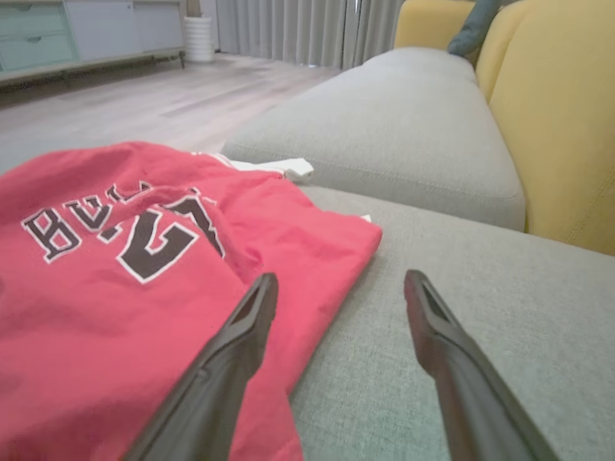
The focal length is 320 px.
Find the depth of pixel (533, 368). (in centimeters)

Around 16.6cm

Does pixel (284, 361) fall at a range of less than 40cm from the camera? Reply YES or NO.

YES

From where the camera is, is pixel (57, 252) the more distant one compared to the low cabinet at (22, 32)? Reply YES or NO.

NO

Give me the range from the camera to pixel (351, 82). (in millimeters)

Around 955mm

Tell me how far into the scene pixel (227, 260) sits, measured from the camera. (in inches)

Around 8.5in

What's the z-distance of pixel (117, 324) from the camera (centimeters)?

Around 16.4cm

